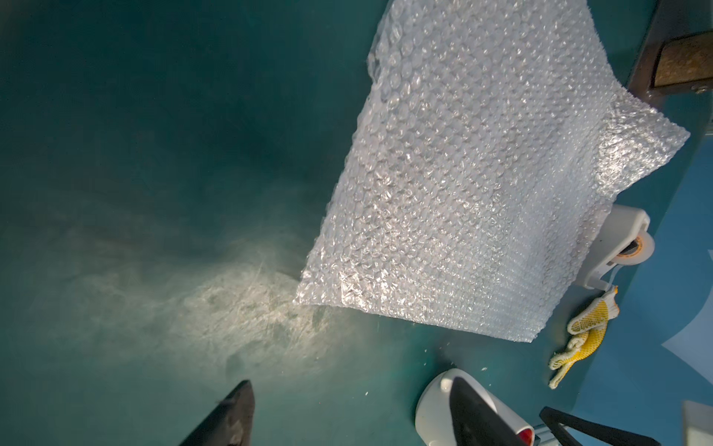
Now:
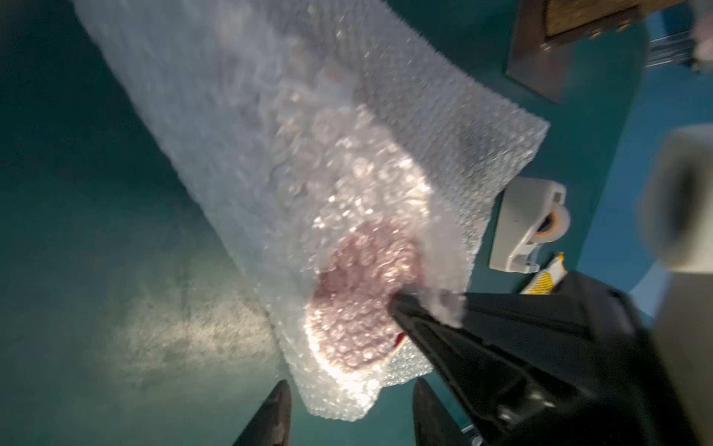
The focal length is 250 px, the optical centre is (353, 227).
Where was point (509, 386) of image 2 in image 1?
moved
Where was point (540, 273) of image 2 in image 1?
[598, 299]
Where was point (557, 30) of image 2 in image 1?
[665, 82]
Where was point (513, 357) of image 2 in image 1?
moved
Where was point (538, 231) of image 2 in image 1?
[620, 253]
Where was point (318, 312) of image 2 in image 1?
moved
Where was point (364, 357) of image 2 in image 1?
moved
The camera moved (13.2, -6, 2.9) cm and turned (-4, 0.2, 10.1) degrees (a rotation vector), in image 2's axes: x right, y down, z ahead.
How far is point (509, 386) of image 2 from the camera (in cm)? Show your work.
In image 1: it moved, so can't triangulate
Depth: about 10.4 cm
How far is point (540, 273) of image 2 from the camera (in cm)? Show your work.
In image 1: (598, 299)
Lens distortion: small
Corrected for the turn = (598, 299) rotated by (4, -0.2, -10.1) degrees = (601, 237)
Disparity in x = 601 - 540 = 61 px
Pixels from centre = 601 - 353 = 248 px
Depth = (focal length * move right - pixels from centre * move ahead) / disparity = (250 * 13.2 - 248 * 2.9) / 61 = (3300 - 719.2) / 61 = 2580.8 / 61 = 42.3 cm
